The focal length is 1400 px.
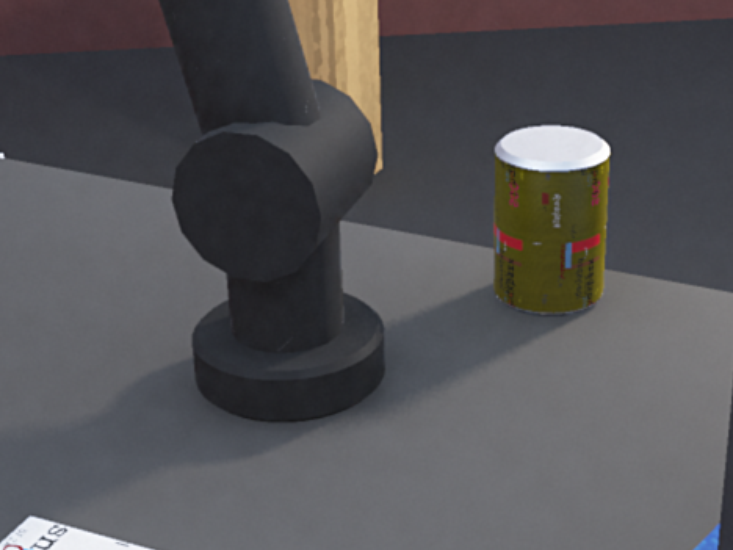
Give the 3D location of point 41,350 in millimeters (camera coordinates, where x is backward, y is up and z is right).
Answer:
(-909, -49, -212)

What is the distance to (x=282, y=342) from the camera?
821 millimetres

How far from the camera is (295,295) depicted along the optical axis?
80.8 centimetres

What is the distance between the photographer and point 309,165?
2.480 ft

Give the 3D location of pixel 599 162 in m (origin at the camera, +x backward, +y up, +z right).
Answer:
(-0.889, 0.072, 0.148)

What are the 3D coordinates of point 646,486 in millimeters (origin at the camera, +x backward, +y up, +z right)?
(-752, -113, 150)

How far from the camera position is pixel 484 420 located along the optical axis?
0.816 m

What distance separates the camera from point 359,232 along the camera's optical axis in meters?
1.061

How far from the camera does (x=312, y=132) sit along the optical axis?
77.5 centimetres

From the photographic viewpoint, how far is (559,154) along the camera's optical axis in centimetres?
89.3

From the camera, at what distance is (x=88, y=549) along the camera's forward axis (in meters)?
0.691

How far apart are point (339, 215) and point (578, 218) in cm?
18.3

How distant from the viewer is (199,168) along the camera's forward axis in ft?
2.523
